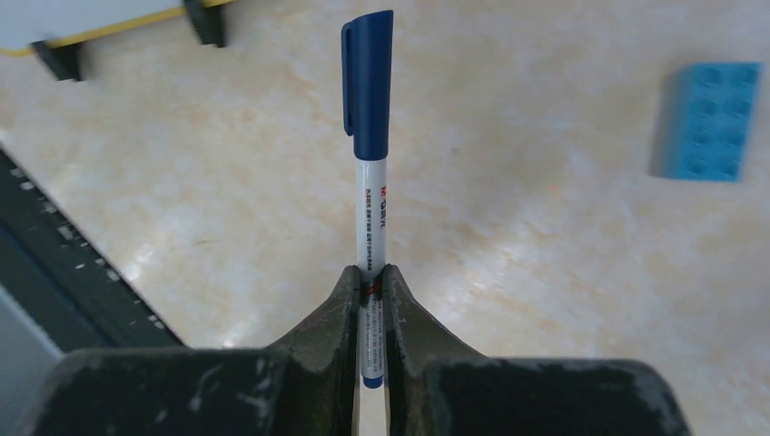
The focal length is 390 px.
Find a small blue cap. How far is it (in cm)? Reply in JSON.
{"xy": [367, 32], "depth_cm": 10.6}
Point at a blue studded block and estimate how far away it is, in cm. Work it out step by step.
Pixel: (717, 86)
Edges: (703, 180), (721, 62)
Apparent span = √((721 − 703)² + (180 − 62)²) = 119 px
Physical span ≈ 6.3 cm
Distance from the camera = focal length × physical span ÷ apparent span = 390 × 6.3 ÷ 119 = 20.6 cm
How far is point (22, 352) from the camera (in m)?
0.42
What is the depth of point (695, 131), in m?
0.21
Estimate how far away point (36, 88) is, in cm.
36.7
